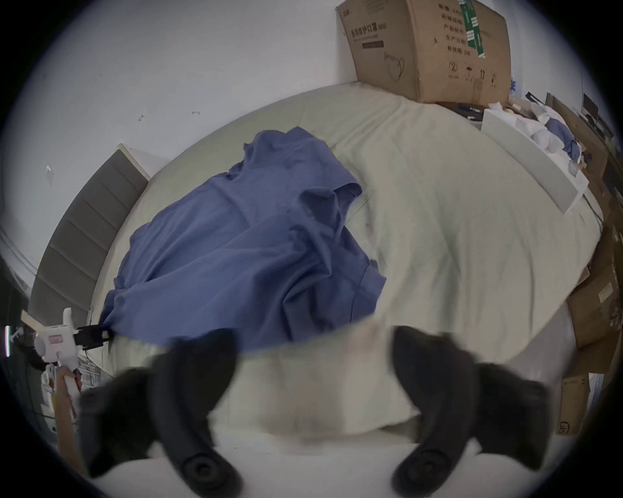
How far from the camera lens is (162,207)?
44.5cm

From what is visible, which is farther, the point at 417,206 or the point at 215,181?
the point at 215,181

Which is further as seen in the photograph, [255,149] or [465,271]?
[255,149]

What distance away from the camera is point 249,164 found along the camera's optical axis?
338 millimetres

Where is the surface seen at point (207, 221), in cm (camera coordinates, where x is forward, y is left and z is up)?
(28.4, 17.8, 4.8)

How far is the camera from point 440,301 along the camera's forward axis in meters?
0.137

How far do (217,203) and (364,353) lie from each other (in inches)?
12.91

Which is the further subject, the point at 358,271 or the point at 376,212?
the point at 376,212

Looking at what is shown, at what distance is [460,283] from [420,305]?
0.160 feet

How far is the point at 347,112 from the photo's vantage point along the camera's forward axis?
40.9cm

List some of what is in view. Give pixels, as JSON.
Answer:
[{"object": "shirt", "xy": [236, 243]}]

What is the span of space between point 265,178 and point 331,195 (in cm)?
13.7

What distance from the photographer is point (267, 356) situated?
0.528 feet

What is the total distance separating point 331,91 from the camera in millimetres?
622

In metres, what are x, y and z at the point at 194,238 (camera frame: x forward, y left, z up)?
(0.281, 0.204, 0.019)

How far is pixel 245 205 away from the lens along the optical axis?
27.6 centimetres

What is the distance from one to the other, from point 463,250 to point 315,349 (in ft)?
0.588

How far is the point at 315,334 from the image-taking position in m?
0.165
